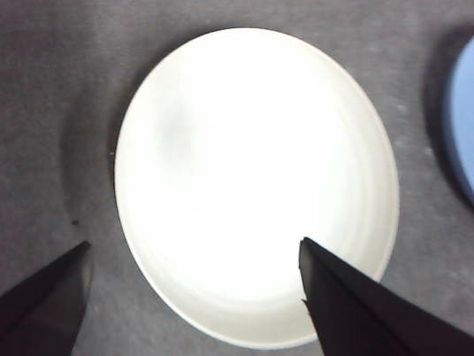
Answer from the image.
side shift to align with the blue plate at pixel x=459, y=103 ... Right 8.7 in
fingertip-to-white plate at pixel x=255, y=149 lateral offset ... Right 1.6 in
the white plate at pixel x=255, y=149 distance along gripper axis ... 6.5 in
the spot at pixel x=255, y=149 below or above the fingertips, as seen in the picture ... Above
